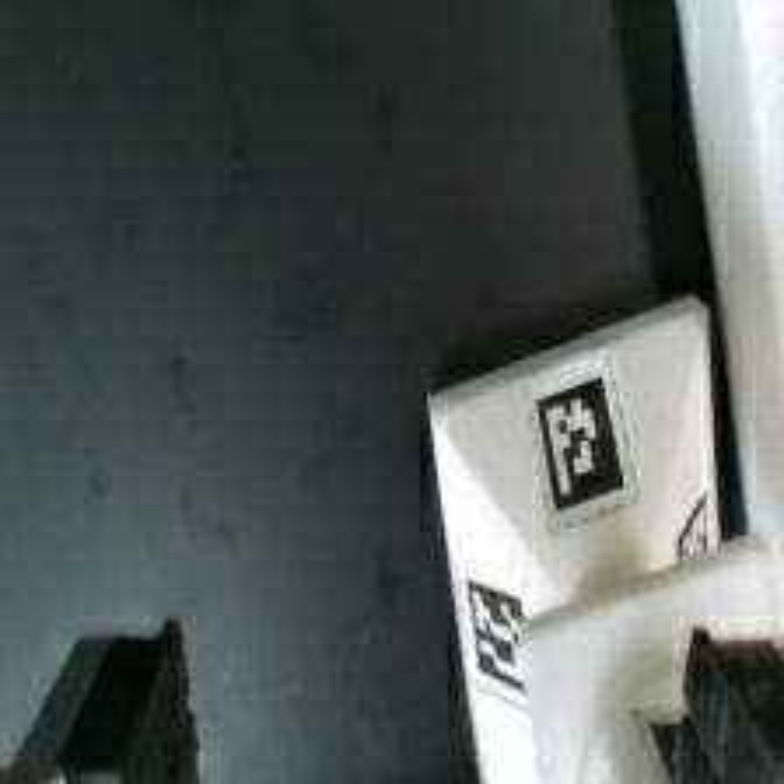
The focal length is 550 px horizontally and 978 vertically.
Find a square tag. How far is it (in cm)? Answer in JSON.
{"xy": [582, 446], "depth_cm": 16.8}
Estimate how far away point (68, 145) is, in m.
0.17
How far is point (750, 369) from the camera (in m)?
0.15
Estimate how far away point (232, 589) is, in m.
0.19
